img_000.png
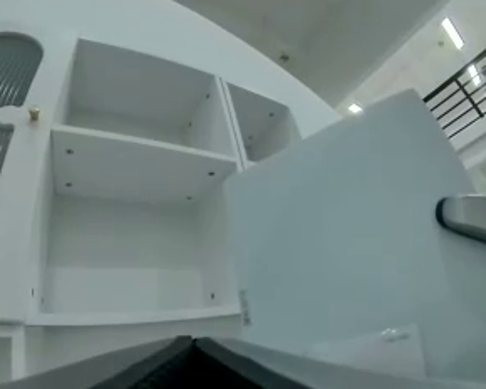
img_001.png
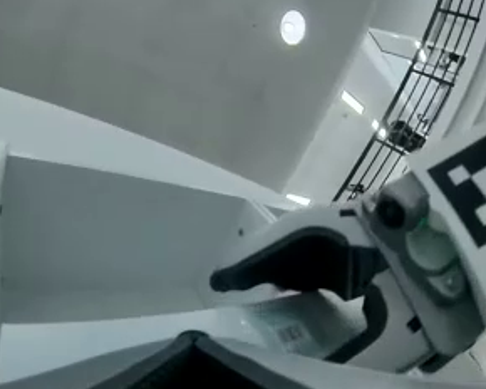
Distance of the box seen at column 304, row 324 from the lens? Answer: 16.4 cm.
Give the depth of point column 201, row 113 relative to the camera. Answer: 449.3 cm.
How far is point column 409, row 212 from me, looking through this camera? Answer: 12.4 cm.
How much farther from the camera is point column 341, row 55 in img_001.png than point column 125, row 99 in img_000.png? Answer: 403.2 cm.
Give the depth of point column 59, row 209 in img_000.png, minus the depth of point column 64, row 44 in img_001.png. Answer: -218.6 cm.
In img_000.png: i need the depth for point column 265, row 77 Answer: 153.4 cm.
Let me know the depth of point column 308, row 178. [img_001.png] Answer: 618.8 cm.
